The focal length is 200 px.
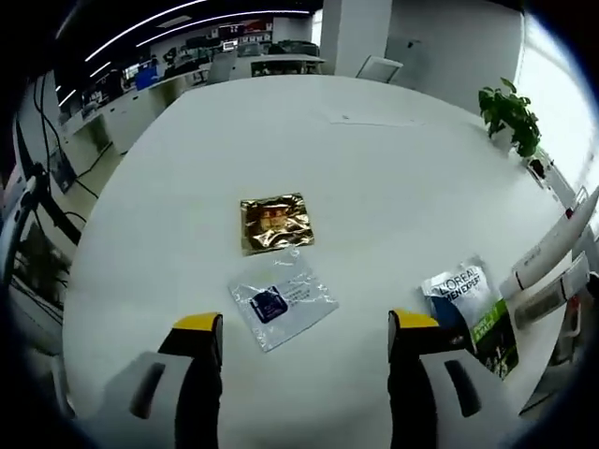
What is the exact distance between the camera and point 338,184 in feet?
0.736

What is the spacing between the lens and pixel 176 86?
66.54 inches

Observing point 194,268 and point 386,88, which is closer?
point 194,268

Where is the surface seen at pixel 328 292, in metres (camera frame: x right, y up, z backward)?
(0.019, -0.053, -0.146)

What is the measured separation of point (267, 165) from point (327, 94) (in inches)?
16.06

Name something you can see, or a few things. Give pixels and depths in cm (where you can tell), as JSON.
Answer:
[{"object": "white table", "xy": [393, 187], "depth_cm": 22.8}, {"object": "potted plant", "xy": [510, 117]}, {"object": "gold sachet", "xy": [275, 223], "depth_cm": 18.6}, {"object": "clear sachet", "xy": [282, 300]}]

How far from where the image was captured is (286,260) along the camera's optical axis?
163 millimetres

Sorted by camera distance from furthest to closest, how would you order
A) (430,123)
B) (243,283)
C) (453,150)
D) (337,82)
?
(337,82)
(430,123)
(453,150)
(243,283)

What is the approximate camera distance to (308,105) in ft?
1.328

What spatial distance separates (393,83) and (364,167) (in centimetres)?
360.1

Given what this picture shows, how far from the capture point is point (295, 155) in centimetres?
25.9

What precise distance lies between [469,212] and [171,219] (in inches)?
15.17

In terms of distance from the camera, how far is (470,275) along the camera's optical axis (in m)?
0.148

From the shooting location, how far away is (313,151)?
10.56 inches

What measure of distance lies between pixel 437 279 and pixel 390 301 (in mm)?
57

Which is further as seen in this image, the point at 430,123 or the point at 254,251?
the point at 430,123

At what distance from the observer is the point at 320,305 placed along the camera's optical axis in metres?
0.140

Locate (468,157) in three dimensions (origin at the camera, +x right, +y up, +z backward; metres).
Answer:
(0.392, 0.158, -0.330)
